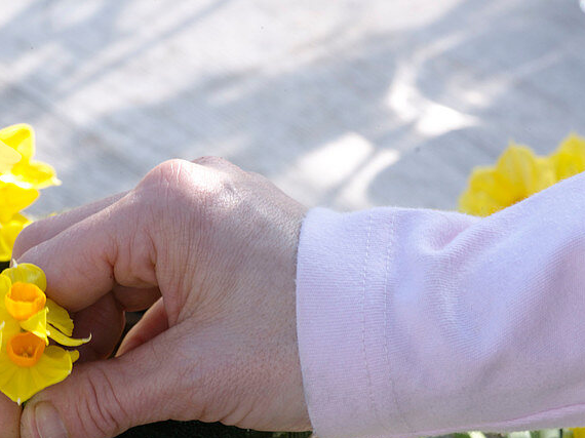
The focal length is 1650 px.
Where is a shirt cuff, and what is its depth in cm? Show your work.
Pixel: (345, 323)
Edge pixels: (339, 212), (350, 436)
Size in pixels = √((350 − 339)² + (436 − 212)²) = 224 px
Real size ≈ 6.9 cm
Distance from the camera = focal length × real size ÷ size in pixels = 1650 × 6.9 ÷ 224 = 50.8 cm
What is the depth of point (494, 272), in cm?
50.0
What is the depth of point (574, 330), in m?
0.495
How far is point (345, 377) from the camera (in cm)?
51.0
